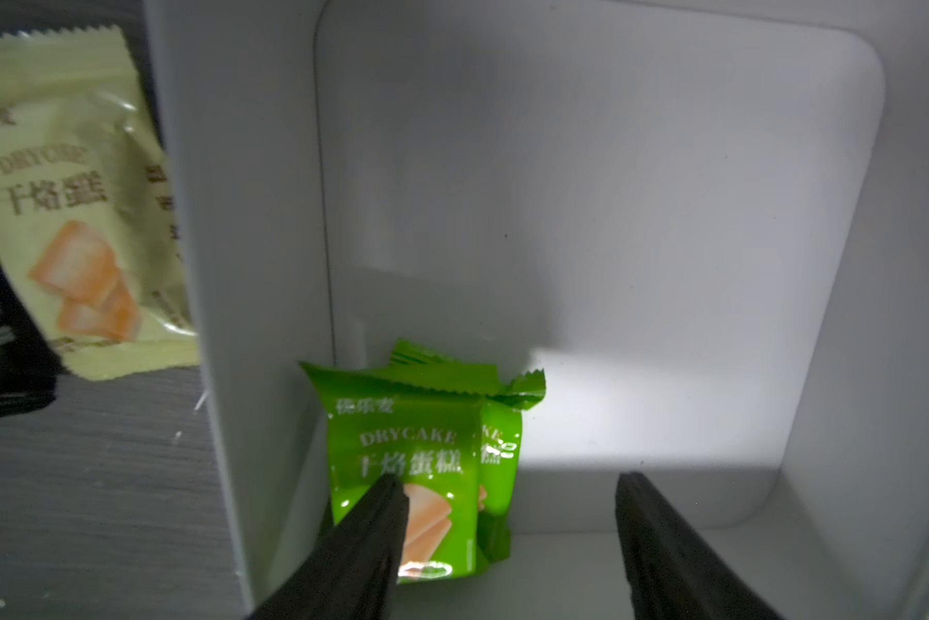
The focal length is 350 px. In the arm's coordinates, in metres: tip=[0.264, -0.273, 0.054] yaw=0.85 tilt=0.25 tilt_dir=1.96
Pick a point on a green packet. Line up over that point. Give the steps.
Green packet: at (521, 394)
Where the gripper would land: (495, 468)
Offset right in the image: about 0.008 m
Offset up in the image: about 0.021 m
Image right, in the arm's axes = (cos(yaw), sin(yaw)) = (cos(0.85), sin(0.85)) = (0.660, 0.751)
Image up, in the arm's axes = (-sin(yaw), cos(yaw)) = (-0.751, 0.660)
Move = offset right * image right + offset up * image up = 0.008 * (0.660, 0.751) + 0.021 * (-0.751, 0.660) = (-0.010, 0.020) m
Target = tip + move = (0.264, -0.273) + (-0.010, 0.020) = (0.254, -0.253) m
Length of the move = sqrt((-0.010)^2 + 0.020^2) = 0.022 m
Lined up to begin with (within 0.02 m)? 0.022 >= 0.02, so no
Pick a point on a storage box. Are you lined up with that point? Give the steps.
Storage box: at (617, 195)
Where the gripper would land: (495, 468)
Offset right in the image: about 0.043 m
Offset up in the image: about 0.077 m
Image right, in the arm's axes = (cos(yaw), sin(yaw)) = (cos(0.85), sin(0.85)) = (0.660, 0.751)
Image up, in the arm's axes = (-sin(yaw), cos(yaw)) = (-0.751, 0.660)
Move = offset right * image right + offset up * image up = 0.043 * (0.660, 0.751) + 0.077 * (-0.751, 0.660) = (-0.029, 0.083) m
Target = tip + move = (0.264, -0.273) + (-0.029, 0.083) = (0.235, -0.190) m
Length of the move = sqrt((-0.029)^2 + 0.083^2) = 0.088 m
Lined up (within 0.02 m)? 0.088 >= 0.02, so no
